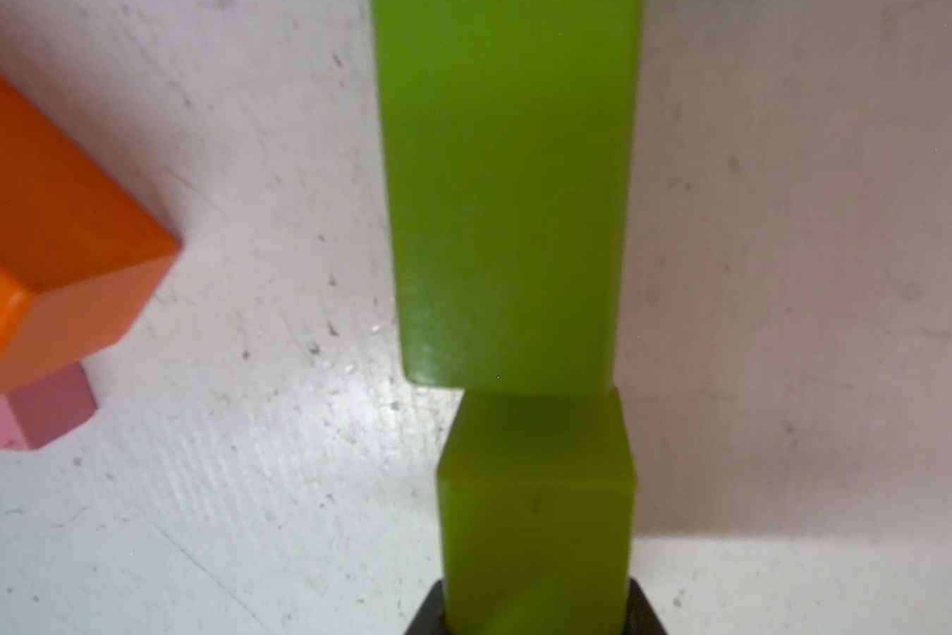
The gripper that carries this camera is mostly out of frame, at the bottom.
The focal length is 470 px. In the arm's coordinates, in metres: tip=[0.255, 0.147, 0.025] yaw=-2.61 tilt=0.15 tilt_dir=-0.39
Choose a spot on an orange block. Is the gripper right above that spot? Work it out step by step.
Orange block: pixel (30, 259)
Going straight down, the gripper lands at: (544, 605)
Error right in the picture ~ -0.077 m
Error up in the picture ~ 0.065 m
Picture right, in the arm's axes = (cos(yaw), sin(yaw)) = (cos(-2.61), sin(-2.61)) = (-0.862, -0.507)
Picture up, in the arm's axes = (-sin(yaw), cos(yaw)) = (0.507, -0.862)
Move = error right * picture right + error up * picture up = -0.077 * (-0.862, -0.507) + 0.065 * (0.507, -0.862) = (0.099, -0.017) m
Target = tip + move = (0.255, 0.147) + (0.099, -0.017) = (0.354, 0.130) m
Distance to move = sqrt(0.099**2 + (-0.017)**2) = 0.100 m
Lined up (within 0.02 m)? 0.100 >= 0.02, so no
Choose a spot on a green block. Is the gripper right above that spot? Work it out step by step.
Green block: pixel (519, 615)
Going straight down, the gripper lands at: (544, 605)
Error right in the picture ~ -0.003 m
Error up in the picture ~ 0.013 m (measured parallel to the ground, though from here the point appears below the landing spot)
Picture right, in the arm's axes = (cos(yaw), sin(yaw)) = (cos(-2.61), sin(-2.61)) = (-0.862, -0.507)
Picture up, in the arm's axes = (-sin(yaw), cos(yaw)) = (0.507, -0.862)
Move = error right * picture right + error up * picture up = -0.003 * (-0.862, -0.507) + 0.013 * (0.507, -0.862) = (0.009, -0.010) m
Target = tip + move = (0.255, 0.147) + (0.009, -0.010) = (0.264, 0.137) m
Distance to move = sqrt(0.009**2 + (-0.010)**2) = 0.013 m
Lined up (within 0.02 m)? 0.013 < 0.02, so yes
